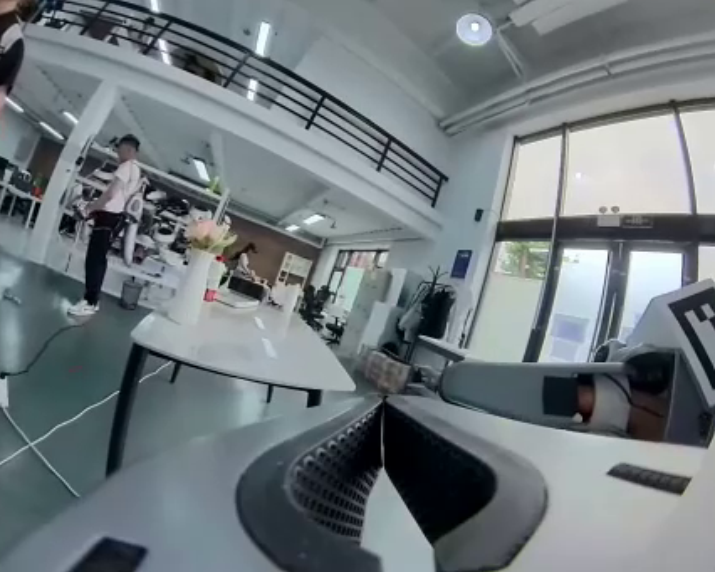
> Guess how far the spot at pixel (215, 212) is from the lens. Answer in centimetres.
315.9 centimetres
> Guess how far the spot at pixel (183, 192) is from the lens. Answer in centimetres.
295.3 centimetres
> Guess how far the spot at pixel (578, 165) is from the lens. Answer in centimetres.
263.1 centimetres
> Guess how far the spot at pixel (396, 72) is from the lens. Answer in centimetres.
379.7 centimetres
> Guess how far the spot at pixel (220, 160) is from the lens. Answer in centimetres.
402.2 centimetres
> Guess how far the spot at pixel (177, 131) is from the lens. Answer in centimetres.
333.5 centimetres
